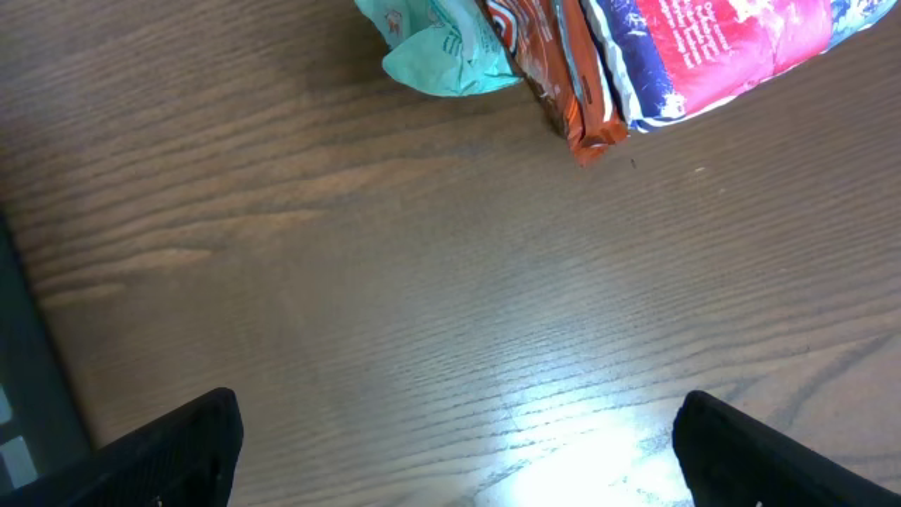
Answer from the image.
### Approach-axis distance from fingertips to the teal packet, please. (Unit: inches)
around 6.7 inches

### sideways and vertical correction to aim the gripper at the teal packet? (Unit: inches)
left by 0.1 inches; up by 2.4 inches

